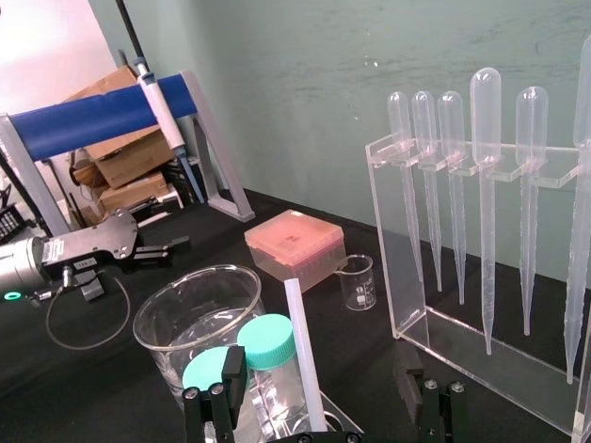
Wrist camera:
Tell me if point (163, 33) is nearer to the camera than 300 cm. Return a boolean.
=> True
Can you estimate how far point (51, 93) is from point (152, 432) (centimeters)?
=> The vector from point (152, 432) to point (51, 93) has a length of 245.0 cm.
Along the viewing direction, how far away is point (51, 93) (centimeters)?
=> Looking through the camera, point (51, 93) is about 216.8 cm away.
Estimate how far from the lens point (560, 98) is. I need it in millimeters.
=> From the lens, point (560, 98) is about 523 mm away.
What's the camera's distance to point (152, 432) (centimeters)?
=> In camera coordinates, point (152, 432) has a depth of 31.3 cm.
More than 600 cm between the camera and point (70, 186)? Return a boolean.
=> False
